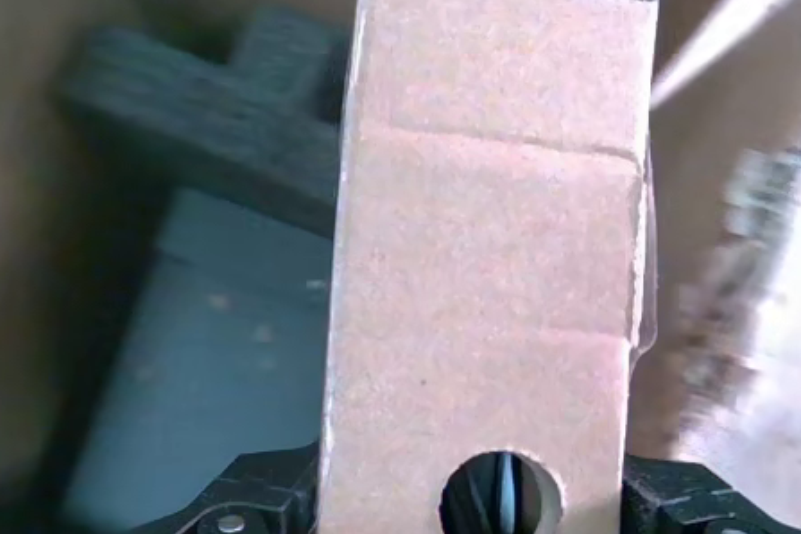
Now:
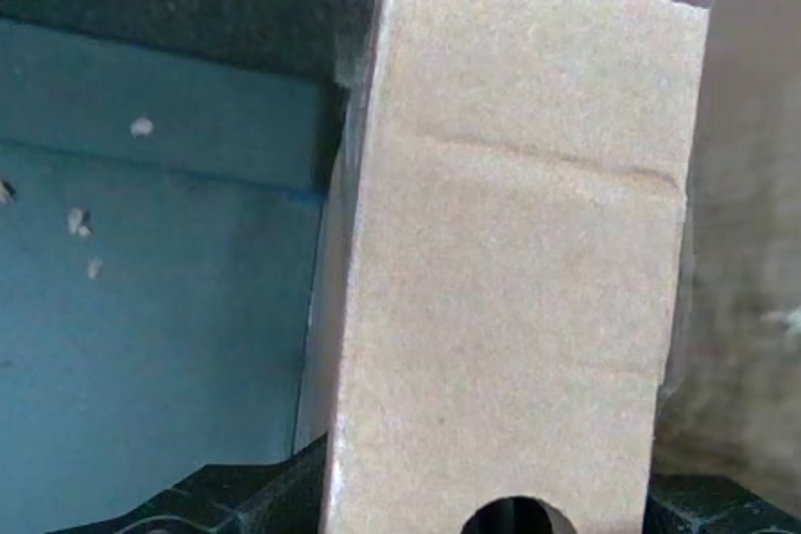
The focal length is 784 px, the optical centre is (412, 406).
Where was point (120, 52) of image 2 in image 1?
[315, 240]
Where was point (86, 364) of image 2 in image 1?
[245, 422]
